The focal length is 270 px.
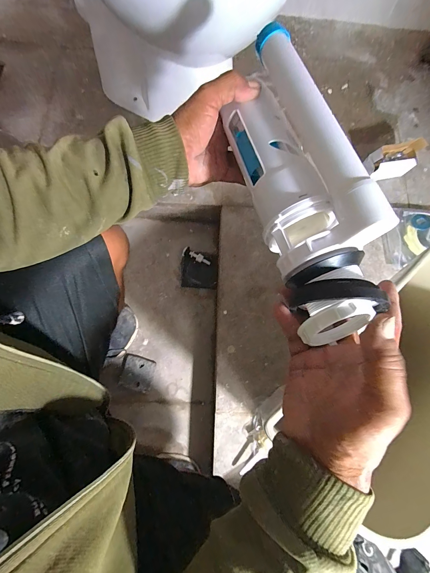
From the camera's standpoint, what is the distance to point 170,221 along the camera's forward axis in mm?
779

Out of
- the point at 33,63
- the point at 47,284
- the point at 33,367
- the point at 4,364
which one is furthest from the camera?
the point at 33,63

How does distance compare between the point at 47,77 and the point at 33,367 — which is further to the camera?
the point at 47,77

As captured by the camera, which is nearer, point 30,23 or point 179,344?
point 179,344

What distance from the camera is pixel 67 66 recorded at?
783mm

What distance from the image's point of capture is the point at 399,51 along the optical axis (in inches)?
33.14

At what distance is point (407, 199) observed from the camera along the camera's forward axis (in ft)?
2.373

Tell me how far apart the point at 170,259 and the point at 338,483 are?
0.640 m

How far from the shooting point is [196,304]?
0.722 meters

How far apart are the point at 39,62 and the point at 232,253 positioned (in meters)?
0.806

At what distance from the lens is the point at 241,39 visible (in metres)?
0.504

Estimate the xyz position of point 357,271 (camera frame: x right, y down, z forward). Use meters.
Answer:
(0.129, -0.014, 0.240)

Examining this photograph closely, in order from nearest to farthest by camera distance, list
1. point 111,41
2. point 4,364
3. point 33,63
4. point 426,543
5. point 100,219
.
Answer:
1. point 4,364
2. point 100,219
3. point 426,543
4. point 111,41
5. point 33,63

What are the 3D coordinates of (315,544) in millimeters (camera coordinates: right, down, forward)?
(72, 185, 190)

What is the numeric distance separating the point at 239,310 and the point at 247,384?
6.65 inches

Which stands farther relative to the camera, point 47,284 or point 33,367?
point 47,284

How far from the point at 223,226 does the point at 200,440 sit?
0.539 meters

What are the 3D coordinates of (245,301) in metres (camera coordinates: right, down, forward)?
(0.073, 0.036, 0.640)

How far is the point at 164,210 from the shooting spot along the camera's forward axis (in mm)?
734

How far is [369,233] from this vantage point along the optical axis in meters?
0.227

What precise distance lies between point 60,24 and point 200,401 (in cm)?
113.9

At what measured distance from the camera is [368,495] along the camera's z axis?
19.2 cm

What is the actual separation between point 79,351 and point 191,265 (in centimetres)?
42.1
